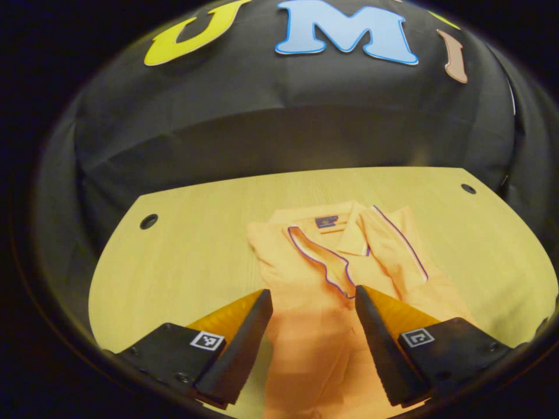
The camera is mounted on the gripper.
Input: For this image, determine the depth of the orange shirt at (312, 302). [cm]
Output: 18.3 cm
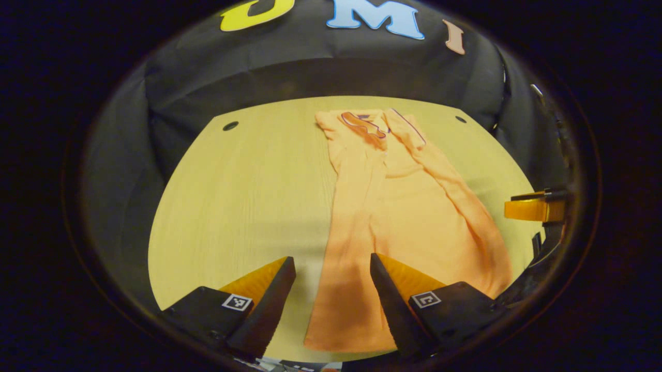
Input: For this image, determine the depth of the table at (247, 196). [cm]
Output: 23.5 cm
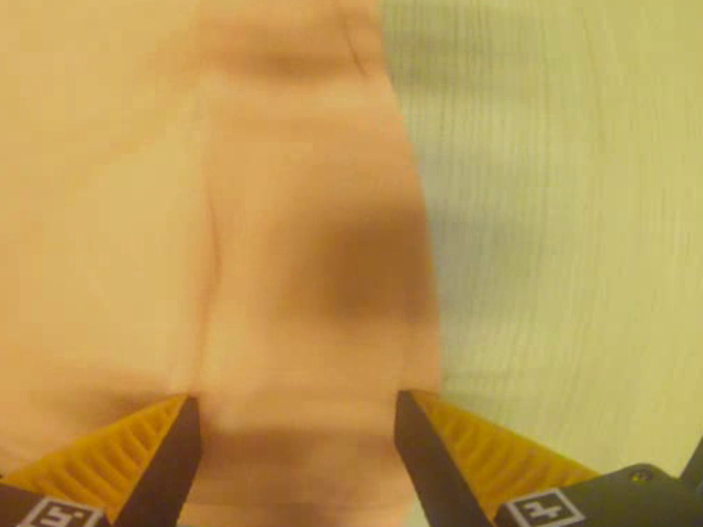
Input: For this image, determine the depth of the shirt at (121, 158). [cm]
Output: 13.7 cm
